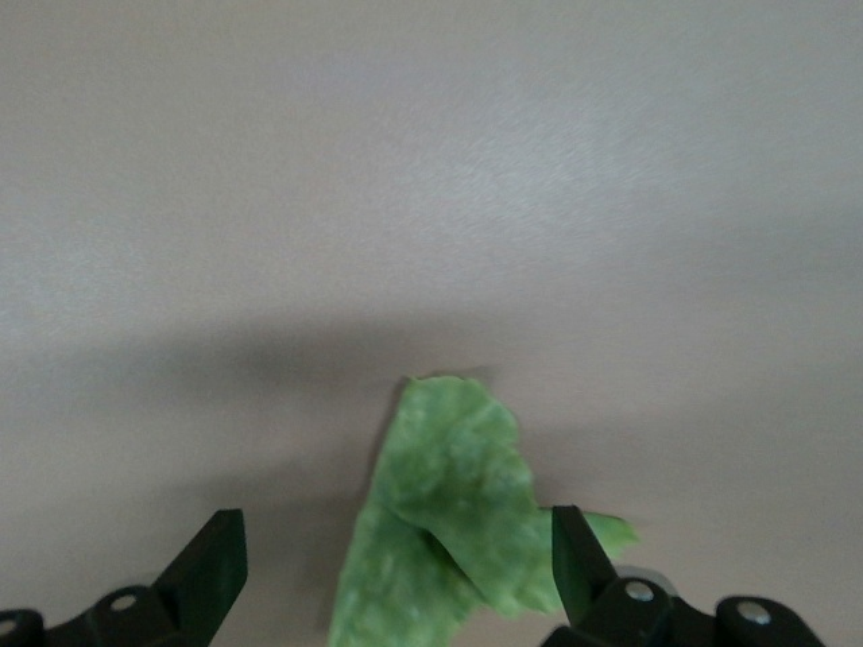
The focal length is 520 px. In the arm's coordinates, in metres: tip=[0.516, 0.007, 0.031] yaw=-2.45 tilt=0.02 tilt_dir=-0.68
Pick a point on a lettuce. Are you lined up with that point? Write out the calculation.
Lettuce: pixel (445, 527)
Spot straight below the gripper: (405, 476)
Error right in the picture ≈ 0.015 m
Error up in the picture ≈ -0.020 m
Picture right, in the arm's axes = (cos(yaw), sin(yaw)) = (cos(-2.45), sin(-2.45)) = (-0.770, -0.638)
Picture up, in the arm's axes = (-sin(yaw), cos(yaw)) = (0.638, -0.770)
Move = error right × picture right + error up × picture up = 0.015 × (-0.770, -0.638) + (-0.020) × (0.638, -0.770) = (-0.024, 0.006) m
Goal = tip + move = (0.516, 0.007) + (-0.024, 0.006) = (0.492, 0.013) m
Distance to move = √((-0.024)² + 0.006²) = 0.025 m
Lined up (within 0.02 m)? 0.025 ≥ 0.02, so no
